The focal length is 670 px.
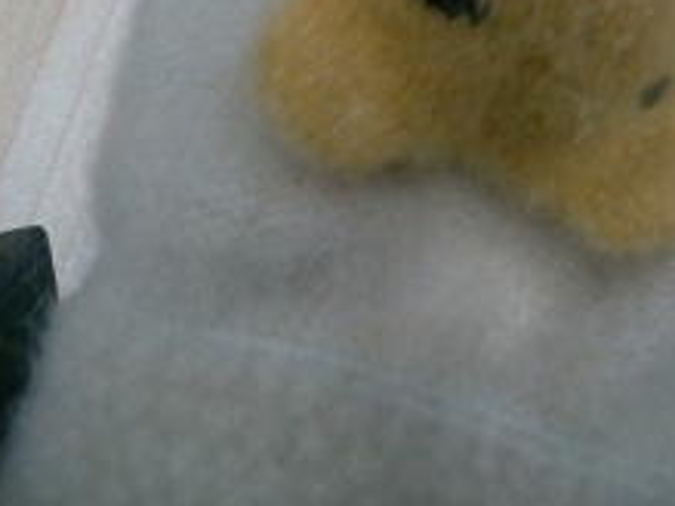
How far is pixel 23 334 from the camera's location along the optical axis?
0.249 feet

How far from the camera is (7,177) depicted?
0.101 m

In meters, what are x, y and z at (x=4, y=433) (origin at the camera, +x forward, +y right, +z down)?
(0.069, -0.035, 0.019)

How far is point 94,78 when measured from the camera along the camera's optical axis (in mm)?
105

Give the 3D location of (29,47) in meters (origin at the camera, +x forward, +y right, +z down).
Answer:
(0.106, -0.049, -0.032)

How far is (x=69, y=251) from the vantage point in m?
0.098

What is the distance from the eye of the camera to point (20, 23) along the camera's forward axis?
0.107 meters

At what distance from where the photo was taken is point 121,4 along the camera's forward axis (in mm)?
108

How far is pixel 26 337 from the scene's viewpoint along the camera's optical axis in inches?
3.02

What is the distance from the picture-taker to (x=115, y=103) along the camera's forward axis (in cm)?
10.4

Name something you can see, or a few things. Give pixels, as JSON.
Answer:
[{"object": "tan bear", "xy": [433, 356]}]
